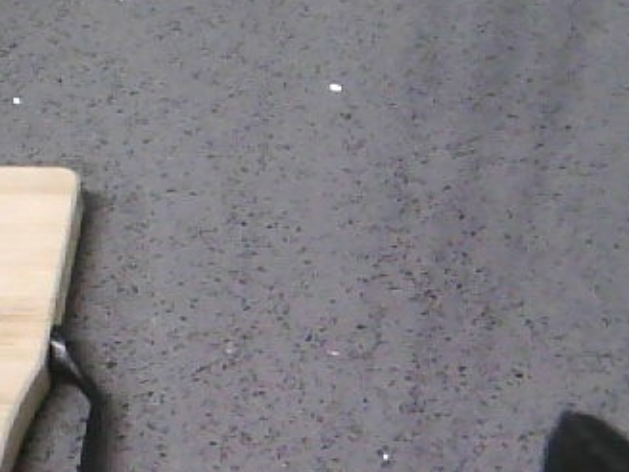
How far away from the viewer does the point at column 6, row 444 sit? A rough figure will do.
29 cm

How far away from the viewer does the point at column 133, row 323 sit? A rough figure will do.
35 cm

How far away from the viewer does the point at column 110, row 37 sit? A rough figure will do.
48 cm

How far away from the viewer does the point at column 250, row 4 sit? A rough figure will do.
51 cm

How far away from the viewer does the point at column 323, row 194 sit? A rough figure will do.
40 cm

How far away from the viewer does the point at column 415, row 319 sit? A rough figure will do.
36 cm

